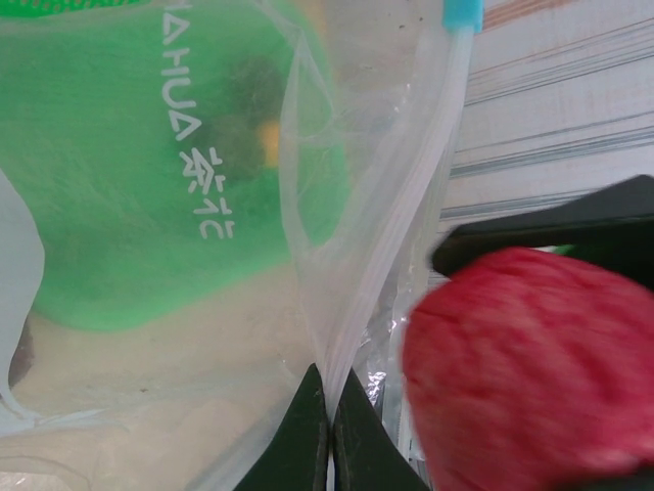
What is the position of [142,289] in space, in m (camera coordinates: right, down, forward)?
(-0.118, 0.031, 0.259)

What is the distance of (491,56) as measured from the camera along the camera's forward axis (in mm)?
633

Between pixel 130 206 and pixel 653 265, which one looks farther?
pixel 130 206

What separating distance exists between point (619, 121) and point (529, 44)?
174 mm

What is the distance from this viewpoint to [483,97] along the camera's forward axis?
65.2cm

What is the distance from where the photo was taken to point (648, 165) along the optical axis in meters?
0.567

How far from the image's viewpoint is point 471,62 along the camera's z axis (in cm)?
65.0

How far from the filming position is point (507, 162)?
2.153 feet

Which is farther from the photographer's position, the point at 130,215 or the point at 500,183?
the point at 500,183

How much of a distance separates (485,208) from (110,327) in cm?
61.5

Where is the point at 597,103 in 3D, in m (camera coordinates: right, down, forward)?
(0.404, -0.204, 0.579)

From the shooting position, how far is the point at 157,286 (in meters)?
0.263

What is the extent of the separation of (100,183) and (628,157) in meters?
0.677

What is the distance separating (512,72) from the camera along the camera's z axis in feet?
2.044

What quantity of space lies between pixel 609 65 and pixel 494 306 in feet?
2.130

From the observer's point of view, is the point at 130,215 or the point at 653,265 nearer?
the point at 653,265

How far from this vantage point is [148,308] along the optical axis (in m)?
0.262
